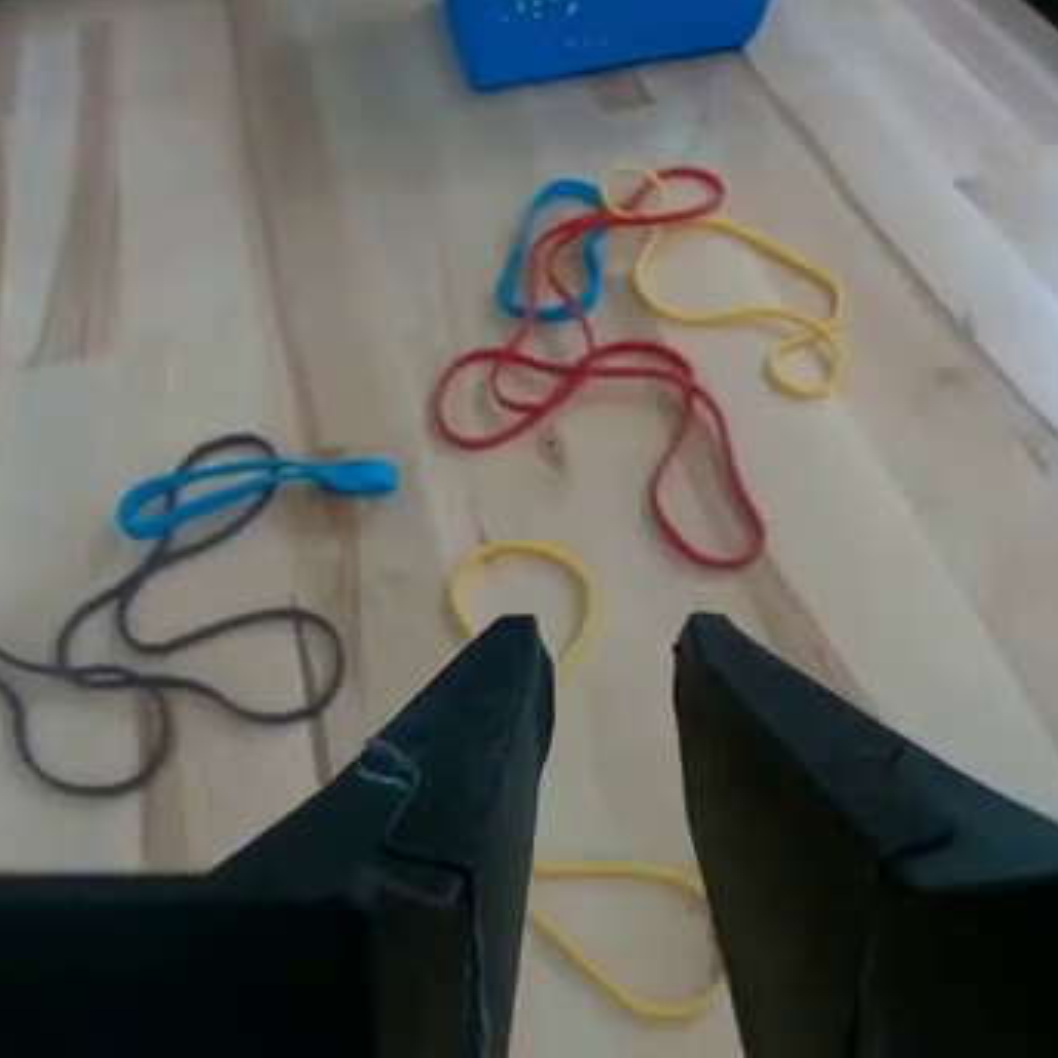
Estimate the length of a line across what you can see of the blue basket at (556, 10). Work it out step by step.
Actual span ≈ 13.2 cm
Edge pixels: (448, 18), (760, 18)
Span in pixels = 760 − 448 = 312 px
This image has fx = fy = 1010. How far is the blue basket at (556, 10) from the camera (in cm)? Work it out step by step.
Depth = focal length × actual span ÷ span in pixels = 1010 × 13.2 ÷ 312 = 42.7 cm
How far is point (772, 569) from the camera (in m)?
0.28
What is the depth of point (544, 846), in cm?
23.4
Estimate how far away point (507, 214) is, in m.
0.38
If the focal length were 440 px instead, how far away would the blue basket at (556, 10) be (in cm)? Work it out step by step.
Depth = focal length × actual span ÷ span in pixels = 440 × 13.2 ÷ 312 = 18.6 cm
